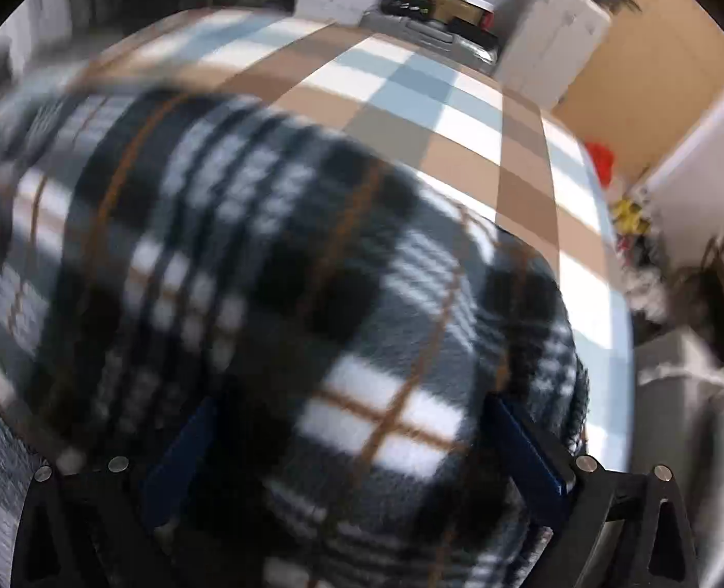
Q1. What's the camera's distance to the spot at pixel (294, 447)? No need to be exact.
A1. 9 centimeters.

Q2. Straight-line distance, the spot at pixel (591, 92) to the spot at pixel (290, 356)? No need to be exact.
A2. 186 centimeters.

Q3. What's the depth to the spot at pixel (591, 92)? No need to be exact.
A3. 105 centimeters.

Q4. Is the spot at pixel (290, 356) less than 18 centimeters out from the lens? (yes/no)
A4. Yes.

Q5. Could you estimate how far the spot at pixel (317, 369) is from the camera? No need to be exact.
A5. 9 centimeters.

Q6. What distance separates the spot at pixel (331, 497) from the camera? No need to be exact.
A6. 8 centimeters.

